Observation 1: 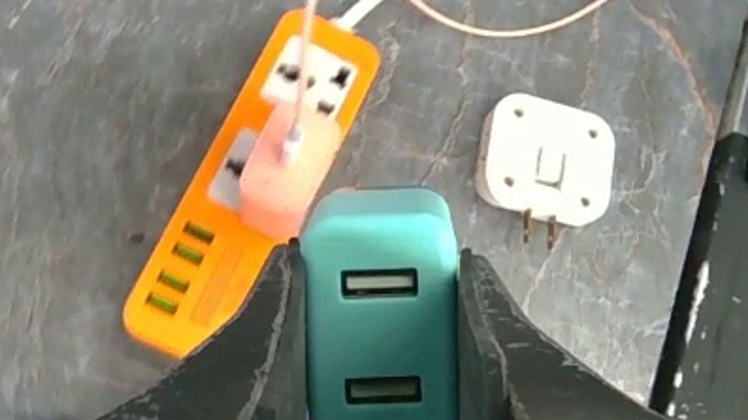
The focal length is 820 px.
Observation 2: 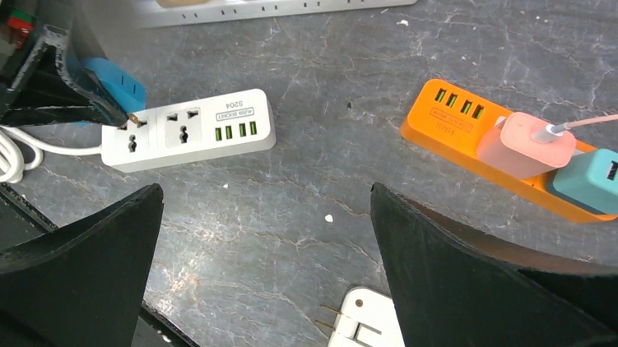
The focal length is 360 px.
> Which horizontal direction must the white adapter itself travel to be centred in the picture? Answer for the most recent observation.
right
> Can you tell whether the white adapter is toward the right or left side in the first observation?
right
